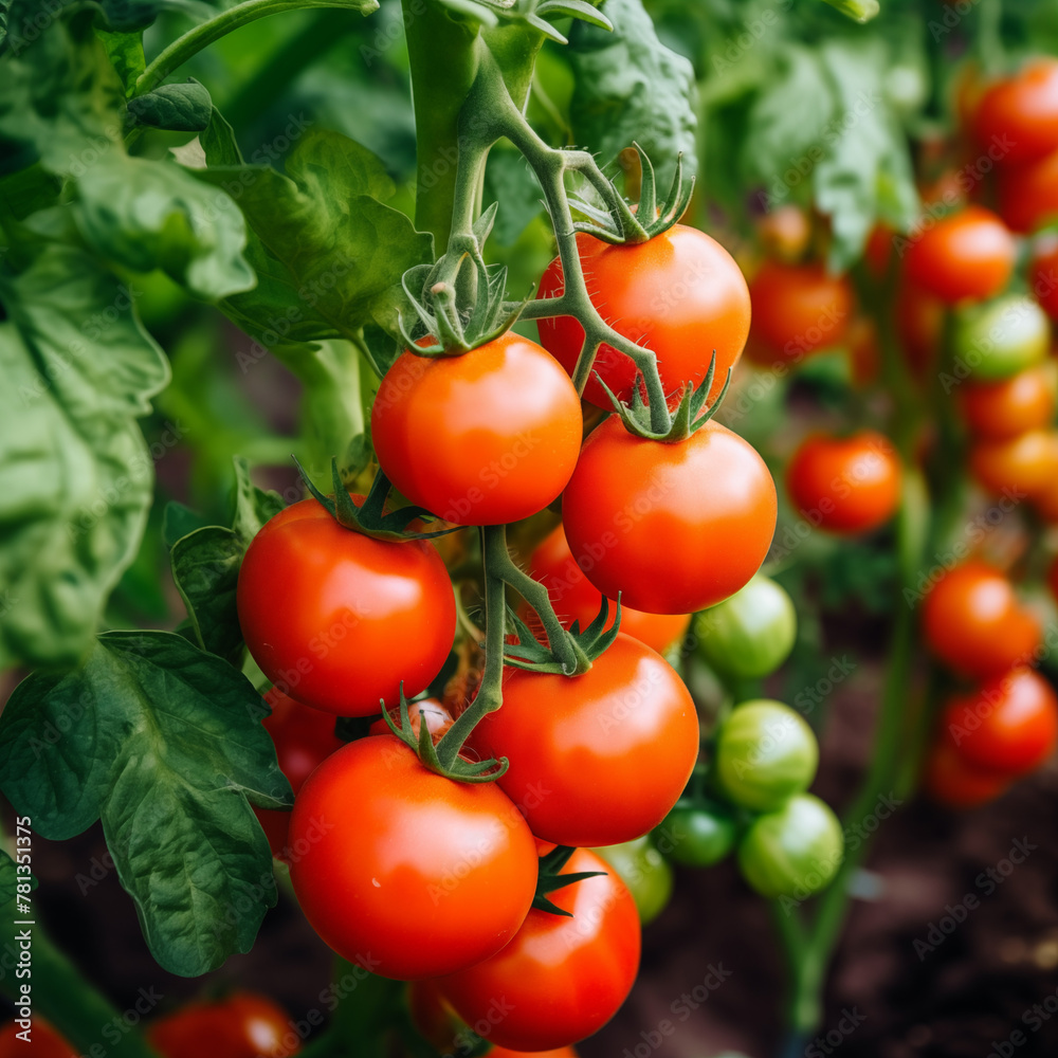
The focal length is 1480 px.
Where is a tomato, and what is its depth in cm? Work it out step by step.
Location: (408, 861)
Edges: (298, 794), (516, 929)
Apparent size = √((516 − 298)² + (929 − 794)²) = 256 px
True size ≈ 5.6 cm
Distance from the camera = focal length × true size / apparent size = 1480 × 5.6 / 256 = 32.4 cm
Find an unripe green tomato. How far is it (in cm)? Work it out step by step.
Location: (765, 754)
Edges: (755, 810), (773, 701)
Apparent size = √((773 − 755)² + (810 − 701)²) = 110 px
True size ≈ 3.4 cm
Distance from the camera = focal length × true size / apparent size = 1480 × 3.4 / 110 = 45.7 cm
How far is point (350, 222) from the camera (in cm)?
33.4
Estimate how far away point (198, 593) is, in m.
0.350
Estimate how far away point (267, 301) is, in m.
0.353
